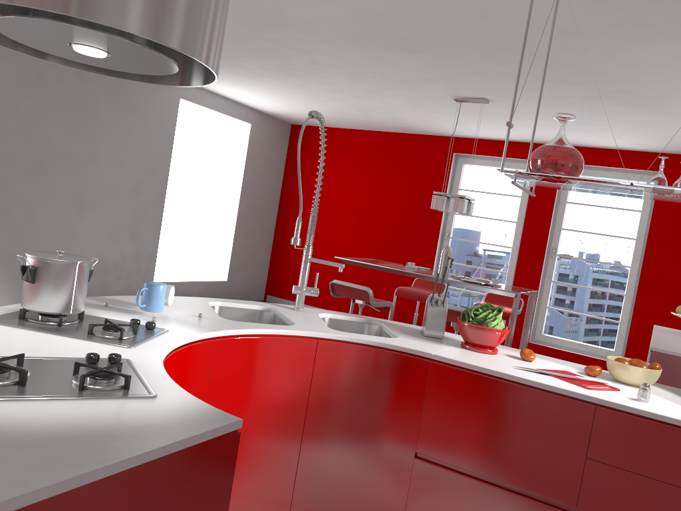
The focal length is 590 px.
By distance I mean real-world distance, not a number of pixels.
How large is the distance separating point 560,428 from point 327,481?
37.1 inches

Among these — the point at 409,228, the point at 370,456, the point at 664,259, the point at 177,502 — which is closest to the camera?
the point at 177,502

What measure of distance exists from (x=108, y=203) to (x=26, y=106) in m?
1.23

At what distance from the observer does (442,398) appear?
2.27 meters

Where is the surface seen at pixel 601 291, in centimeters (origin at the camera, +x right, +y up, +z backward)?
(293, -41, -662)

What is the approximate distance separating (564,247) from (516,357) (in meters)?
4.72

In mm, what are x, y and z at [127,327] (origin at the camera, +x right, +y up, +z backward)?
(-682, -229, -1888)

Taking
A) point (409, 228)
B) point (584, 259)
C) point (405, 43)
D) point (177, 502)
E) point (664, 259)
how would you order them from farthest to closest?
point (409, 228)
point (584, 259)
point (664, 259)
point (405, 43)
point (177, 502)

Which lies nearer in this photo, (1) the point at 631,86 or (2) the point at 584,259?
(1) the point at 631,86

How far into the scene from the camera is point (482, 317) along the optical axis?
98.5 inches

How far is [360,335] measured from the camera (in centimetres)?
242

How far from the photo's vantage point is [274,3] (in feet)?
12.1

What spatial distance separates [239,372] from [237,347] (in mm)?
103

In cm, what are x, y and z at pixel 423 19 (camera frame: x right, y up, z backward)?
(50, 141, -353)

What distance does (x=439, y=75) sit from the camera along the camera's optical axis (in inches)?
185

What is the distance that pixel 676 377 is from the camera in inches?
140

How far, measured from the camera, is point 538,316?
22.7 ft

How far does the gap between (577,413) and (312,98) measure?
5086 millimetres

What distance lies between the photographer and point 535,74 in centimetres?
426

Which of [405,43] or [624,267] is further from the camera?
[624,267]

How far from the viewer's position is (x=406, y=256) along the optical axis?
7.62 m

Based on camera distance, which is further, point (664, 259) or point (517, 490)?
point (664, 259)

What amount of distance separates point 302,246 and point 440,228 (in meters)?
2.06
